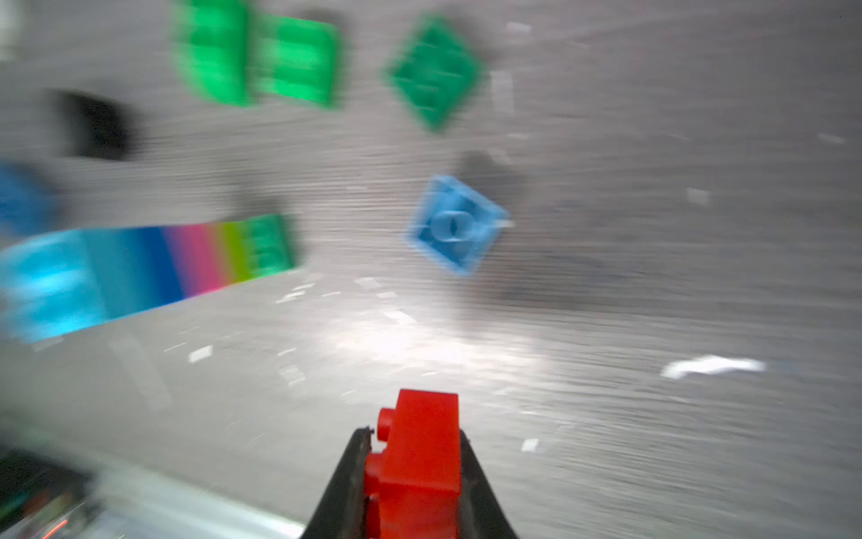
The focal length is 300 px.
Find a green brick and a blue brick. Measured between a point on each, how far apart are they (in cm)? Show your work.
Green brick: pixel (432, 75), depth ≈ 13.0 cm
Blue brick: pixel (453, 231), depth ≈ 13.9 cm
Gap in the image plane ≈ 6.2 cm
Depth gap = 13.9 - 13.0 = 0.9 cm
Total distance = √(gap in the image plane² + depth gap²) = √(6.2² + 0.9²) = 6.3 cm
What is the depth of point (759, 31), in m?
0.11
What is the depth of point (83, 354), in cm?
28.5
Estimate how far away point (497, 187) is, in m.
0.15
